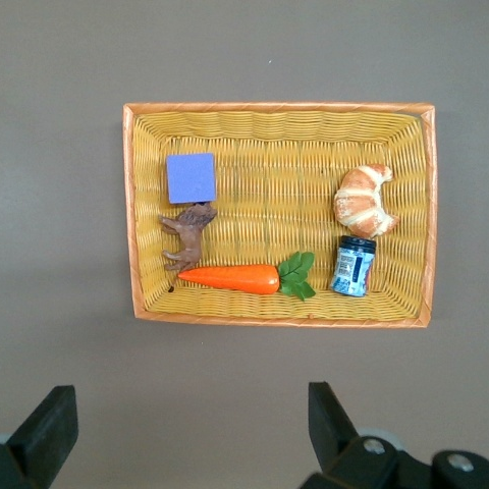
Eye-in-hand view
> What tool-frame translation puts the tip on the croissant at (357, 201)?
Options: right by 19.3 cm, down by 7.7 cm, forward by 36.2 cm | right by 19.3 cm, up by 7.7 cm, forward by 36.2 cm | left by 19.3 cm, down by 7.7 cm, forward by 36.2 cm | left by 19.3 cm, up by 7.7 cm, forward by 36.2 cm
right by 19.3 cm, up by 7.7 cm, forward by 36.2 cm
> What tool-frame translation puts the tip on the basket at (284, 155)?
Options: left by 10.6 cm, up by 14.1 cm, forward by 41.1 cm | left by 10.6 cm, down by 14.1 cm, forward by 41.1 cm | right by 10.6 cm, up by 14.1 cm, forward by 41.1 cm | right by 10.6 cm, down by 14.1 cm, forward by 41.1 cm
right by 10.6 cm, up by 14.1 cm, forward by 41.1 cm
